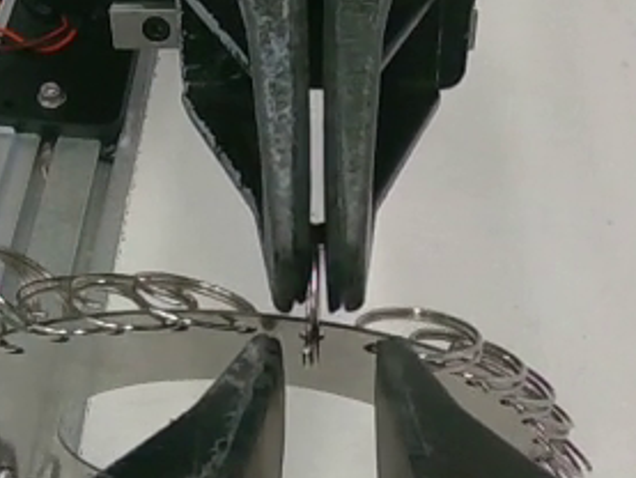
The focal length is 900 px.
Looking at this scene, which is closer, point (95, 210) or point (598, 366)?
point (598, 366)

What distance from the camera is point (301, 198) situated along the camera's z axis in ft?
0.424

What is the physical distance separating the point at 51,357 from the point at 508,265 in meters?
0.290

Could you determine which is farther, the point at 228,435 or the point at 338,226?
the point at 338,226

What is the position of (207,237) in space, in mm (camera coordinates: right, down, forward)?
(-52, 0, 422)

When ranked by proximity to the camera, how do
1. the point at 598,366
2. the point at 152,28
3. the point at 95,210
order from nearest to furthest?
the point at 152,28
the point at 598,366
the point at 95,210

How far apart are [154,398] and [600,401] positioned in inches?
7.57

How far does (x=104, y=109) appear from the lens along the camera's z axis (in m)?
0.454

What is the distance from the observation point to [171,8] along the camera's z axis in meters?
0.194

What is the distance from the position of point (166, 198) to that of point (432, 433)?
34.7 cm

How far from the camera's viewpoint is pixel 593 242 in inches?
17.22

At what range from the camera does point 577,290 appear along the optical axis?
42.0 centimetres

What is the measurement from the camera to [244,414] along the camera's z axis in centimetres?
10.7

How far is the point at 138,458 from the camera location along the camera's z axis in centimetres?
9.3

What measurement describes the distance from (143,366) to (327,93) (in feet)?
0.238

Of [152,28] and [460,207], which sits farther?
[460,207]

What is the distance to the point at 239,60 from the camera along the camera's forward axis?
0.182 m

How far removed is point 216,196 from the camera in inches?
17.19

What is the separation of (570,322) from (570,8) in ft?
0.736

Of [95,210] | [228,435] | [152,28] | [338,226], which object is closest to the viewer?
[228,435]

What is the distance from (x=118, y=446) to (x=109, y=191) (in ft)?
0.436

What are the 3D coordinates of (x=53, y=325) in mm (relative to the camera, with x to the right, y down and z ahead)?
(-49, 16, 168)

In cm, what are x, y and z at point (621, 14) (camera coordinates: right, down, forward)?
(18.5, -13.6, 54.1)
